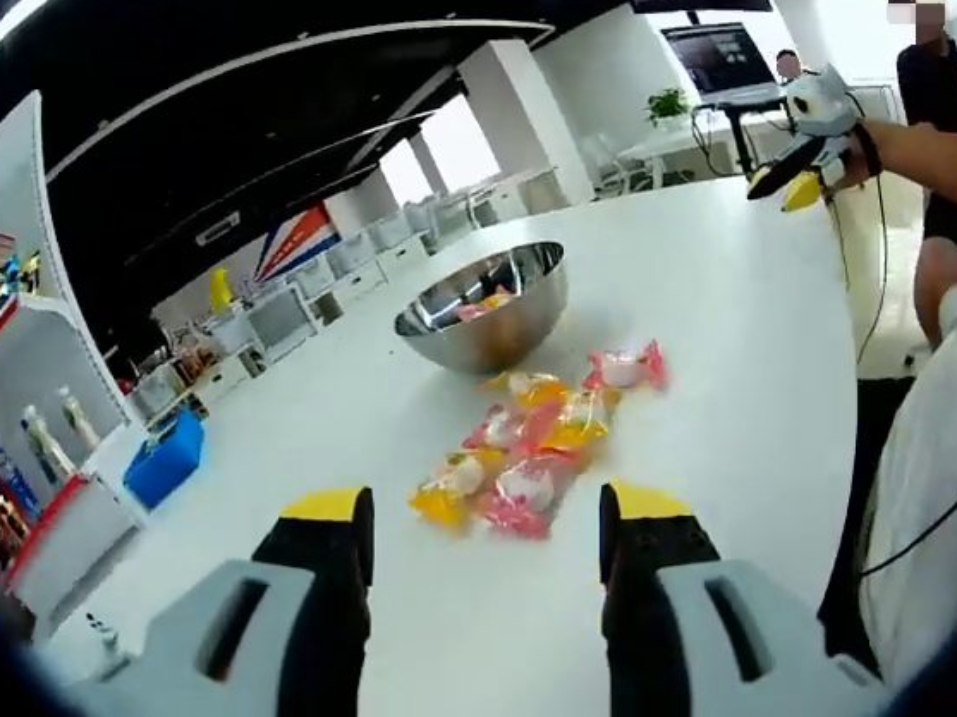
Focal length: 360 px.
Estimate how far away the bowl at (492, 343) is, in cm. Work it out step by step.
Physical size: about 15.5 cm
Opposite edges: (417, 352), (566, 277)
Size in pixels = sqrt((566 - 417)^2 + (352 - 277)^2) = 167 px
Distance = focal length * physical size / size in pixels = 360 * 15.5 / 167 = 33.4 cm
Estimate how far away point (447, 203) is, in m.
2.797
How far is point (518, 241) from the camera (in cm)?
90.5
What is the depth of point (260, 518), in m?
0.301
